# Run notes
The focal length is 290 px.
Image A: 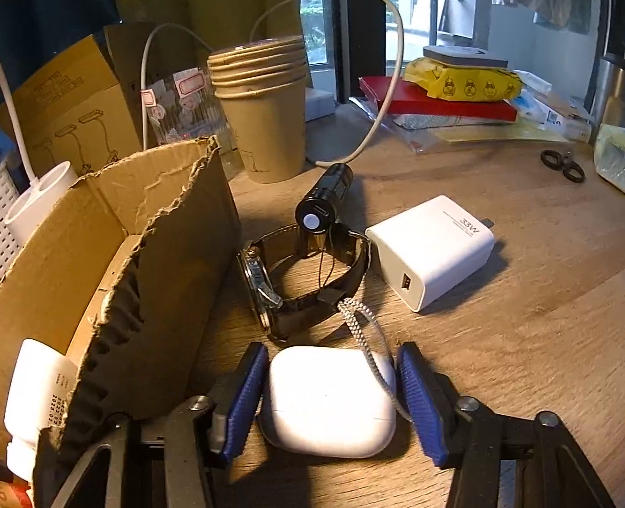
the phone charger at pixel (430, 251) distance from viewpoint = 0.128 m
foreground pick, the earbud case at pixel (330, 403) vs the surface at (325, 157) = the earbud case at pixel (330, 403)
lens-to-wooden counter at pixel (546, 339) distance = 0.111 m
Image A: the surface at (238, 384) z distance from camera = 0.088 m
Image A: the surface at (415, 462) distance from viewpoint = 0.088 m
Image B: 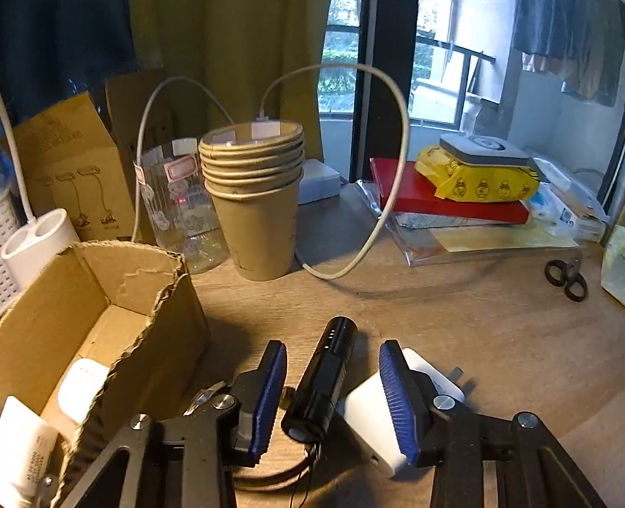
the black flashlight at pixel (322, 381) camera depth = 0.123 m
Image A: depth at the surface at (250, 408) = 0.084 m
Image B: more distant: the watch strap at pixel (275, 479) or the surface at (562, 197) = the surface at (562, 197)
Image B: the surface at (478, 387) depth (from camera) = 0.148 m
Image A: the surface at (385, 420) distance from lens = 0.087 m
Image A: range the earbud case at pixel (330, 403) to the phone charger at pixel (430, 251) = 0.082 m
